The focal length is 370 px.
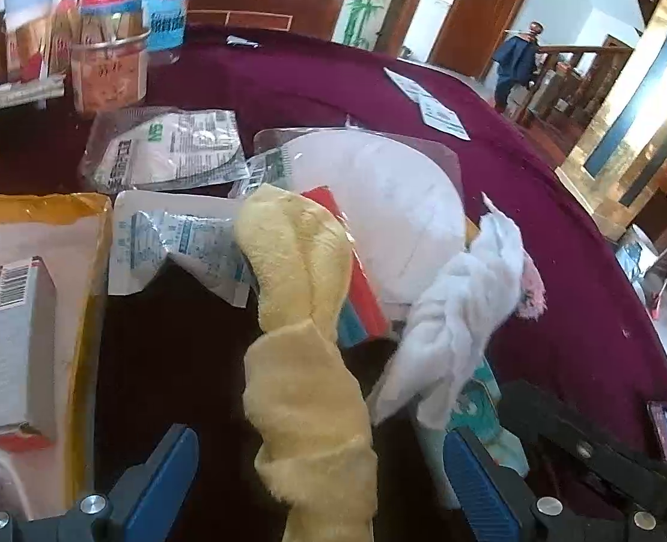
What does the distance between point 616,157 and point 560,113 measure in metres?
1.627

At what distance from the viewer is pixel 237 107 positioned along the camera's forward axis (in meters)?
0.352

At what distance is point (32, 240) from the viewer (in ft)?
0.559

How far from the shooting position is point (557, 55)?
2.341 metres

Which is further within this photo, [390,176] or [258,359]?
[390,176]

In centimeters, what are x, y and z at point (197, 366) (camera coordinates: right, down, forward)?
(-6.5, 4.4, 16.3)

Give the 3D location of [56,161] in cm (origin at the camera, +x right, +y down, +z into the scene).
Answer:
(-22.7, -10.2, 23.6)

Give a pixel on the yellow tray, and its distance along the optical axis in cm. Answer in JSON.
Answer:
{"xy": [89, 298], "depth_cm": 13.1}

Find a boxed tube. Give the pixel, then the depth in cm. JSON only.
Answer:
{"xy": [17, 353], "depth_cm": 11.0}

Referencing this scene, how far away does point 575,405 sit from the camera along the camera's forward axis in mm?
216

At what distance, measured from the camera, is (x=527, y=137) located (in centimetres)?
271.4

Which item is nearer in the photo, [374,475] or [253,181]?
[374,475]

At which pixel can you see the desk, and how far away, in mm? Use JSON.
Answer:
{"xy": [267, 70], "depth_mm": 457}

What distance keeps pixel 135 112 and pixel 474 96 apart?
2.151 ft

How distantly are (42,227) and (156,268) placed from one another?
90mm

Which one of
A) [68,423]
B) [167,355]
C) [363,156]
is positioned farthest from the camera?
[363,156]

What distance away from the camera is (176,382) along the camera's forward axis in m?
0.154

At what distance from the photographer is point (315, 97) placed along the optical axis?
1.391ft

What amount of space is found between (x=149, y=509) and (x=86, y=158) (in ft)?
0.932

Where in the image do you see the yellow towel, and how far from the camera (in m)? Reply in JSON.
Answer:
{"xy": [312, 425], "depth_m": 0.126}

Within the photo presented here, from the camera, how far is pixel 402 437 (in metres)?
0.167
